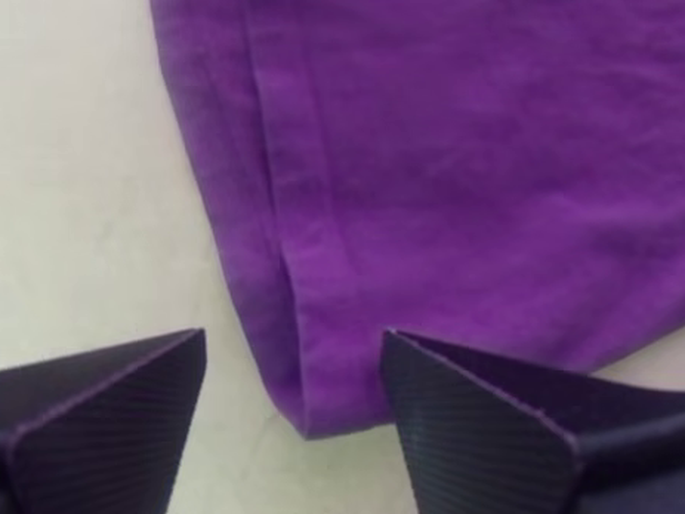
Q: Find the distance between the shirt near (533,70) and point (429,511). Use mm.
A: Roughly 139 millimeters in a straight line.
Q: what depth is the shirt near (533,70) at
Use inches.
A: Somewhere near 6.2 inches.
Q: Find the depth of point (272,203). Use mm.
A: Maybe 144 millimeters.
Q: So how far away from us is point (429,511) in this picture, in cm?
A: 8.5 centimeters, roughly.
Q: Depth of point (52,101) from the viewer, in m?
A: Around 0.142 meters.
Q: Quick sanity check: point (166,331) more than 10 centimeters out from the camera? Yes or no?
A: Yes.
